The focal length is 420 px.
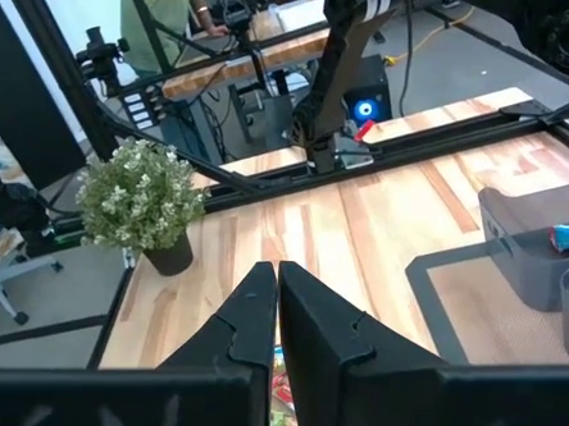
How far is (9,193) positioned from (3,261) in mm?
1994

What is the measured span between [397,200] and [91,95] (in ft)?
1.711

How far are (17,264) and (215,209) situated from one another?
81.77 inches

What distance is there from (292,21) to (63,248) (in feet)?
4.518

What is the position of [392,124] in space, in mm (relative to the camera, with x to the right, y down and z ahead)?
(223, -184, 893)

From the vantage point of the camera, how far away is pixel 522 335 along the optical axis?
44.7cm

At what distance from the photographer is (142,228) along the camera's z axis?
55.2cm

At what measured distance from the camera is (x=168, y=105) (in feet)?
5.894

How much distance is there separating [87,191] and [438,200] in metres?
0.517

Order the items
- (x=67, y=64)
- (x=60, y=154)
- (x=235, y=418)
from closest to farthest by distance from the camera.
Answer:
(x=235, y=418) → (x=67, y=64) → (x=60, y=154)

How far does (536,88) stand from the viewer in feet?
8.820

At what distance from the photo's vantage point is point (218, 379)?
3.3cm

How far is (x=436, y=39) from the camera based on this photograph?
3900mm

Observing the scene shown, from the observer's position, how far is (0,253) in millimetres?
2394

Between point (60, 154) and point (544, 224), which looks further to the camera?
point (60, 154)

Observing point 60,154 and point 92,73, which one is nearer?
point 92,73

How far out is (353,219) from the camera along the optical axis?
0.670 m

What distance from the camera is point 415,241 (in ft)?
1.955

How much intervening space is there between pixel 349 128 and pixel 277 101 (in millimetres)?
2236

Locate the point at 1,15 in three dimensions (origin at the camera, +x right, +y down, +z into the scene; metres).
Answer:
(-1.953, -1.368, 2.672)

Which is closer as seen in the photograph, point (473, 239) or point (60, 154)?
point (473, 239)

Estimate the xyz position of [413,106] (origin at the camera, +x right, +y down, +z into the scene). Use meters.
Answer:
(0.859, -0.718, 2.902)

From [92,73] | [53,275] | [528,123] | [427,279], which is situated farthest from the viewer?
[53,275]
